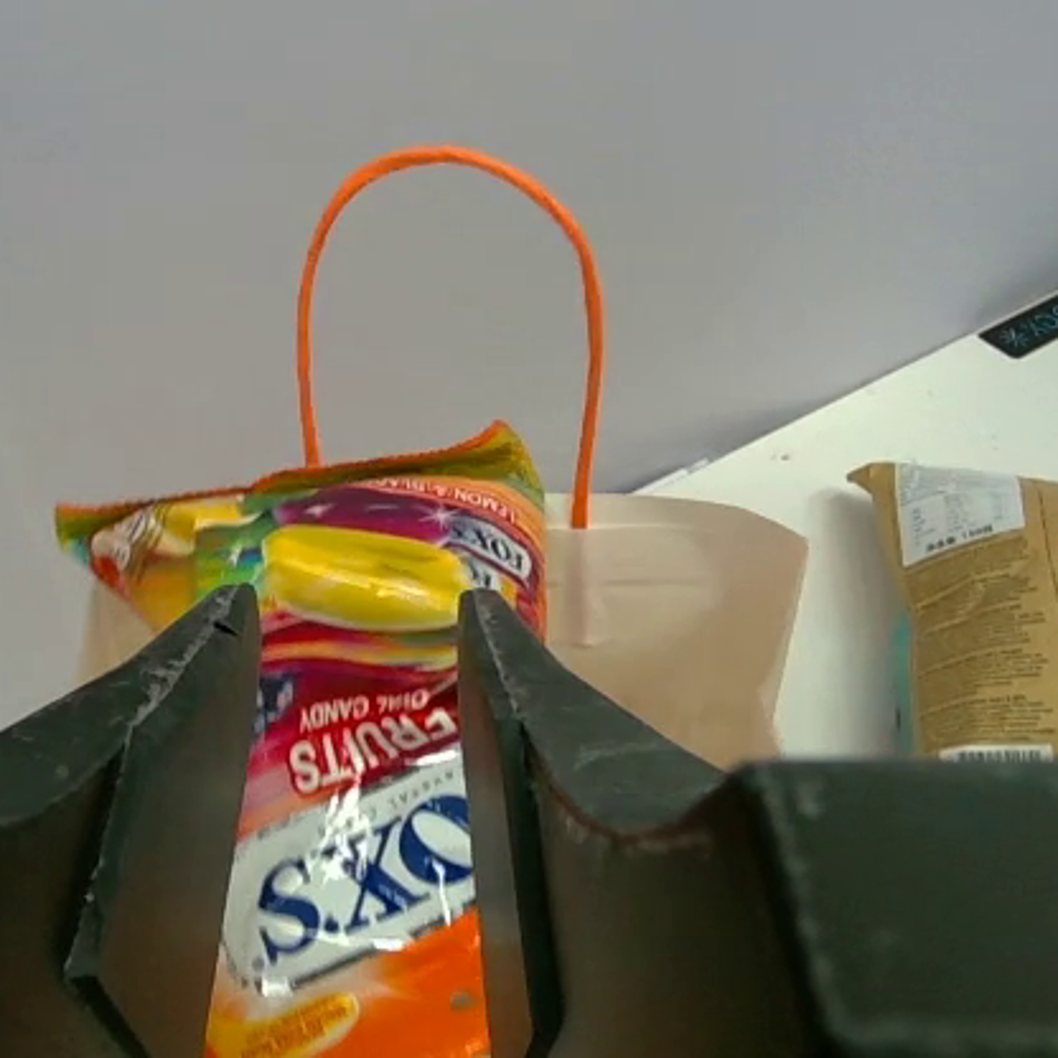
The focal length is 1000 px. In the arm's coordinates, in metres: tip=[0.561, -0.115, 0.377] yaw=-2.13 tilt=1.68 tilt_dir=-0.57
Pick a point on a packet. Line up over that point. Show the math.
Packet: pixel (349, 965)
Where the gripper would land: (391, 889)
Gap right in the image ≈ -0.010 m
Gap up in the image ≈ -0.014 m
Image right, in the arm's axes = (cos(yaw), sin(yaw)) = (cos(-2.13), sin(-2.13)) = (-0.531, -0.848)
Image up, in the arm's axes = (-sin(yaw), cos(yaw)) = (0.848, -0.531)
Move = gap right × image right + gap up × image up = -0.010 × (-0.531, -0.848) + (-0.014) × (0.848, -0.531) = (-0.007, 0.016) m
Goal = tip + move = (0.561, -0.115) + (-0.007, 0.016) = (0.554, -0.099) m
Distance to move = √((-0.007)² + 0.016²) = 0.017 m
Lined up to begin with (within 0.02 m)? 0.017 < 0.02, so yes
